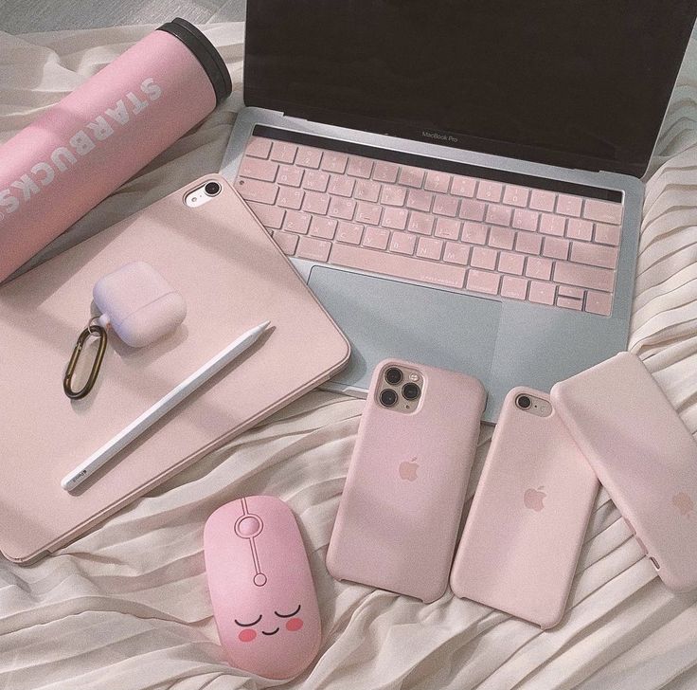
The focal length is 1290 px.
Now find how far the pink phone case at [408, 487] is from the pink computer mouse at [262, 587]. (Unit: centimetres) A string stretched from the pink computer mouse at [262, 587] to the pink phone case at [408, 487] would measure 11.2 centimetres.
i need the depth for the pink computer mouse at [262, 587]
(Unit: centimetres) Measured from the camera, the pink computer mouse at [262, 587] is 76.2 centimetres away.
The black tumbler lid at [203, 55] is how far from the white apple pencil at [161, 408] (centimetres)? The 3D distance between the white apple pencil at [161, 408] and the black tumbler lid at [203, 55] comes to 24.6 centimetres.
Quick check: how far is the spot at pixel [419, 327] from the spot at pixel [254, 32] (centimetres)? The spot at pixel [419, 327] and the spot at pixel [254, 32] are 23.1 centimetres apart.
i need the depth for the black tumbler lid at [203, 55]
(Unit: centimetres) From the lens, the black tumbler lid at [203, 55] is about 87.5 centimetres away.
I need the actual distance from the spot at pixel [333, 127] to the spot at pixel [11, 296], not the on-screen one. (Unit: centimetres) The spot at pixel [333, 127] and the spot at pixel [11, 296] are 25.1 centimetres apart.
